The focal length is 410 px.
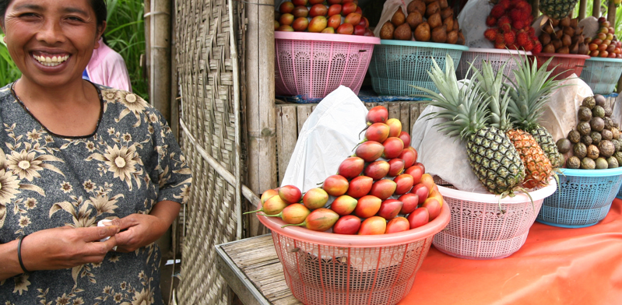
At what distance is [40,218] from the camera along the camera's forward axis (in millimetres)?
1288

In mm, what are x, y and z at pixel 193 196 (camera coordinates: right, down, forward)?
(-765, 288, 2839)

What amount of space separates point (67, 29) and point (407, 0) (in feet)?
5.84

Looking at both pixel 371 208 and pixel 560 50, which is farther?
pixel 560 50

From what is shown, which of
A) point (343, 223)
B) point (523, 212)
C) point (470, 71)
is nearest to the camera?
point (343, 223)

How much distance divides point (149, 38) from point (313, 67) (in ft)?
7.25

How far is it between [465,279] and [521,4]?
6.28 ft

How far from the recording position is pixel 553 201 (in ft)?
6.92

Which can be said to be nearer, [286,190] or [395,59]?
[286,190]

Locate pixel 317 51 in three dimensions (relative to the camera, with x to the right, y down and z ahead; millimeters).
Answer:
(35, -475, 1943)

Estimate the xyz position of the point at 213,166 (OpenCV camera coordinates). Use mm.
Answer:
(-514, 71, 2293)

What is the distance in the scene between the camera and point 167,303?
3.55 metres

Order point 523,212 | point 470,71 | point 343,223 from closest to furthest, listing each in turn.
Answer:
point 343,223, point 523,212, point 470,71

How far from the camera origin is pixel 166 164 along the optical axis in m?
1.65

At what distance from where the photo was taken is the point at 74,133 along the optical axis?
4.57 ft

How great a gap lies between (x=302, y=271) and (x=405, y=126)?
1242mm

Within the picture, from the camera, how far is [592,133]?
2155 mm

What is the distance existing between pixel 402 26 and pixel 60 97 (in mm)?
1635

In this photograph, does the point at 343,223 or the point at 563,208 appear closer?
the point at 343,223

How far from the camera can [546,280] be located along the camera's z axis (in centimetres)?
159

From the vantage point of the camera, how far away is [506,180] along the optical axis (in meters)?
1.59

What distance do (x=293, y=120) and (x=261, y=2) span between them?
21.1 inches

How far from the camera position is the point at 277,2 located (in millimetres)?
2135
